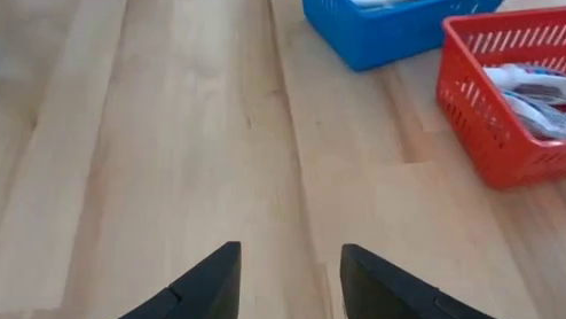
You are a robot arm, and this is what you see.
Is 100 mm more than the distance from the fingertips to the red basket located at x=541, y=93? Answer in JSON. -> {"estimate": false}
